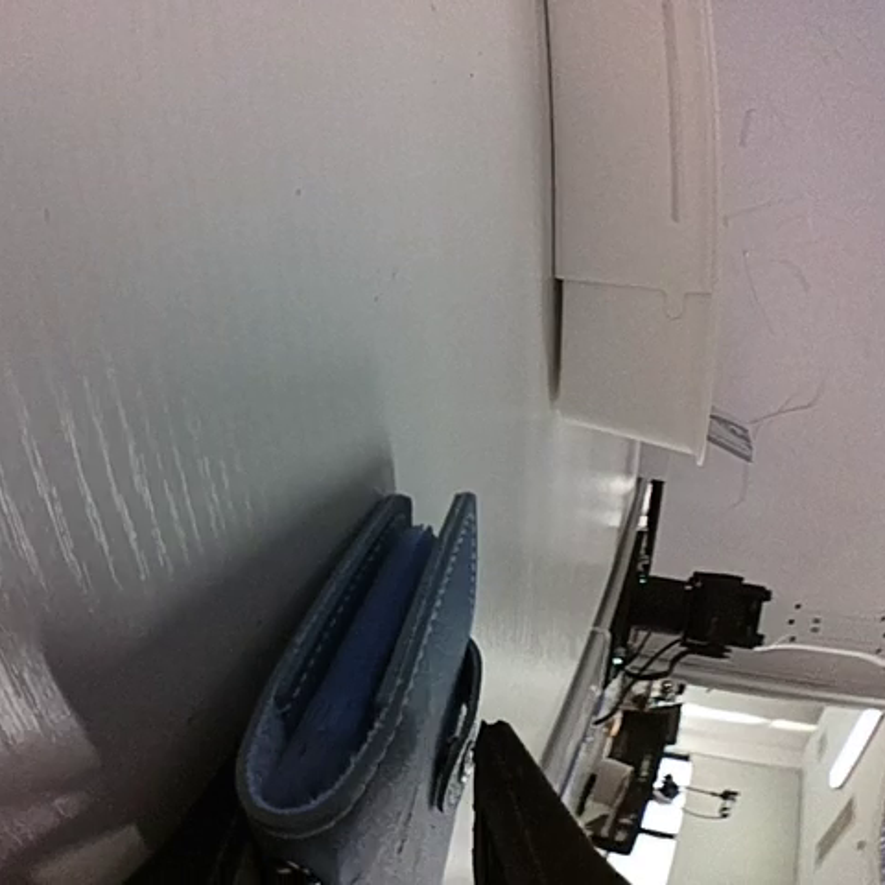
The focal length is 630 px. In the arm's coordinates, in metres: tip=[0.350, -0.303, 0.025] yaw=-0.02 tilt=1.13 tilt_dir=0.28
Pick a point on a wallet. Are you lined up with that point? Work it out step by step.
Wallet: at (354, 755)
Where the gripper would land if lowered vertically: (375, 756)
Offset right in the picture: about -0.017 m
Offset up in the picture: about 0.016 m
Picture right, in the arm's axes = (cos(yaw), sin(yaw)) = (cos(-0.02), sin(-0.02)) = (1.000, -0.020)
Picture up, in the arm's axes = (-sin(yaw), cos(yaw)) = (0.020, 1.000)
Move = offset right * picture right + offset up * picture up = -0.017 * (1.000, -0.020) + 0.016 * (0.020, 1.000) = (-0.017, 0.016) m
New position = tip + move = (0.350, -0.303) + (-0.017, 0.016) = (0.333, -0.287) m
Distance to move = sqrt((-0.017)^2 + 0.016^2) = 0.023 m
Lined up (within 0.02 m)? 0.023 >= 0.02, so no
